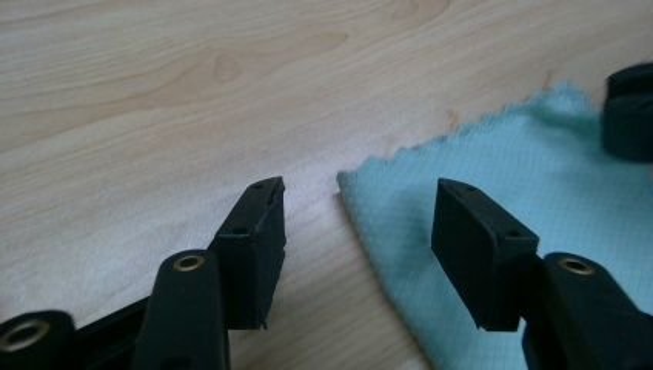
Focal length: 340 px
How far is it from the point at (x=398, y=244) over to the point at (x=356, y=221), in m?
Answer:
0.020 metres
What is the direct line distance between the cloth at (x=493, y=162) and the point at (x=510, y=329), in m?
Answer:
0.070 metres
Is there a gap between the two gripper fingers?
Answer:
Yes, there is.
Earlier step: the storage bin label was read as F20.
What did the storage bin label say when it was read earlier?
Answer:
F20
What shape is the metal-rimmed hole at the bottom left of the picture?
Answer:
Round
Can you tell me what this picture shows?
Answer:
A black two-fingered gripper is open above a light wood-grain surface, with a teal cloth with zigzag edges lying on the right.
